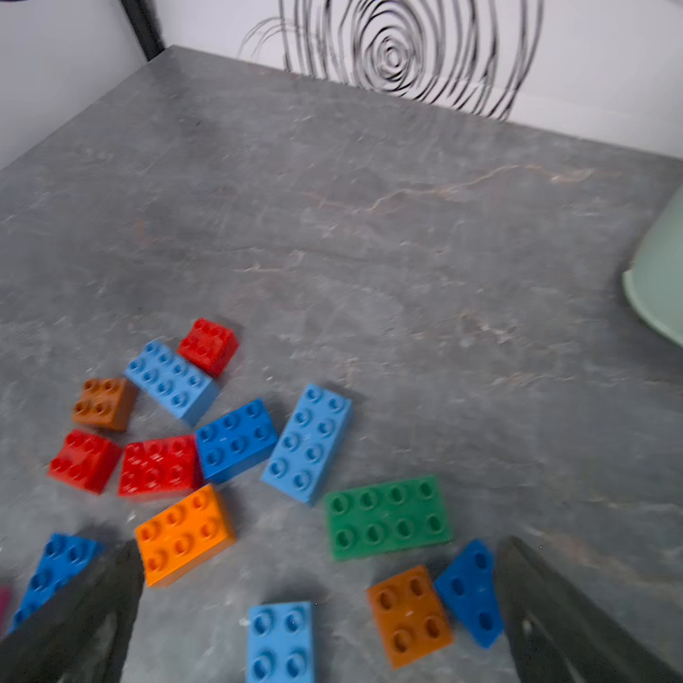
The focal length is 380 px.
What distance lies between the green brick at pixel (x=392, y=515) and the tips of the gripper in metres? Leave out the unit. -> 0.124
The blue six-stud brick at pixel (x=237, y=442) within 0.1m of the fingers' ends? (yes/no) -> No
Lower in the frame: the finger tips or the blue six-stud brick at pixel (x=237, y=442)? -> The finger tips
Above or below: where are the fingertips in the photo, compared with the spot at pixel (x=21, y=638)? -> Above
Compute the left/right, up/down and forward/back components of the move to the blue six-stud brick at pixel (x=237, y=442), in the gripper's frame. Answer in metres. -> 0.052 left, 0.073 down, 0.127 forward
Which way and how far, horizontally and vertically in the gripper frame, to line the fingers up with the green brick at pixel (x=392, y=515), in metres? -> 0.040 right, 0.083 down
